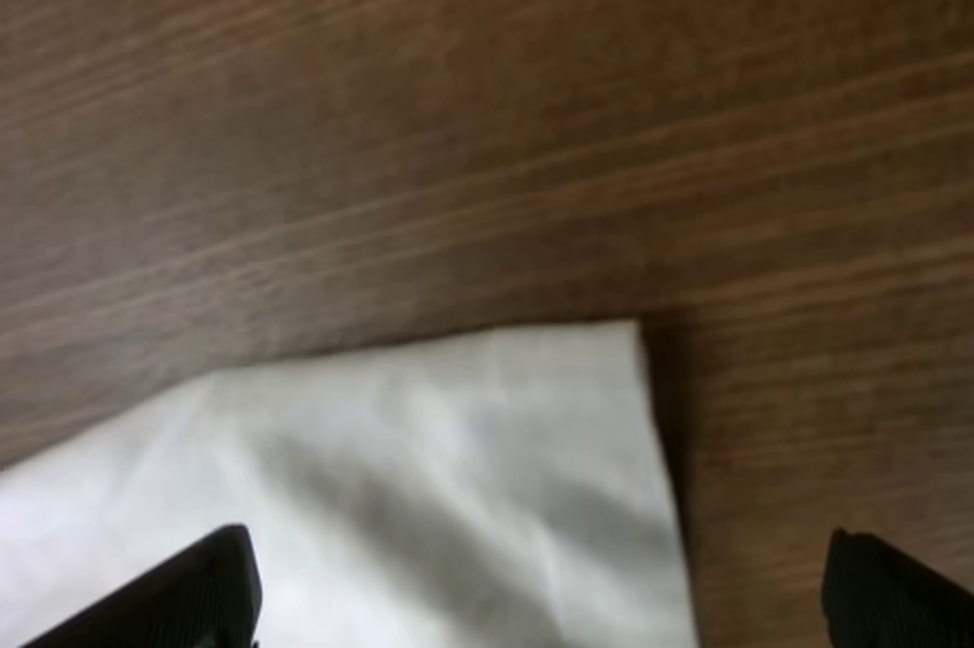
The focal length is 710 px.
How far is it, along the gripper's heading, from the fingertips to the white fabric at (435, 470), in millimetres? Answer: 35 mm in the pointing direction.
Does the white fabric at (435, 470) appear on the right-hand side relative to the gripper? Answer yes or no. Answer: No.
